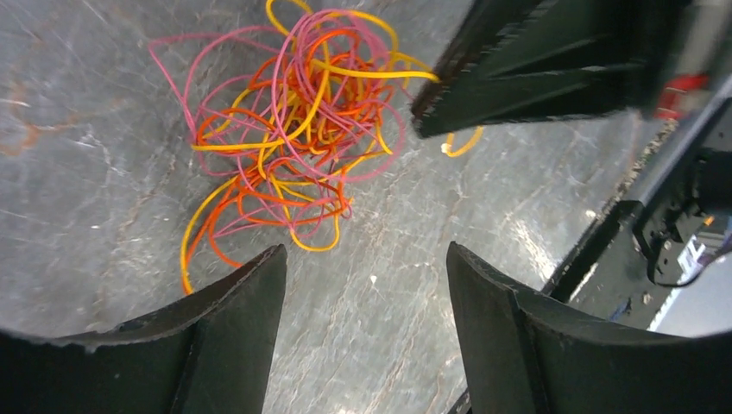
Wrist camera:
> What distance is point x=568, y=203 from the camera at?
30.6 centimeters
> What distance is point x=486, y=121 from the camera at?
15.4 centimeters
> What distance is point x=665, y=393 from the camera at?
4.5 centimeters
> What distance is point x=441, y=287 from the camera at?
26.0 centimeters
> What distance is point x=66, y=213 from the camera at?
16.6 centimeters
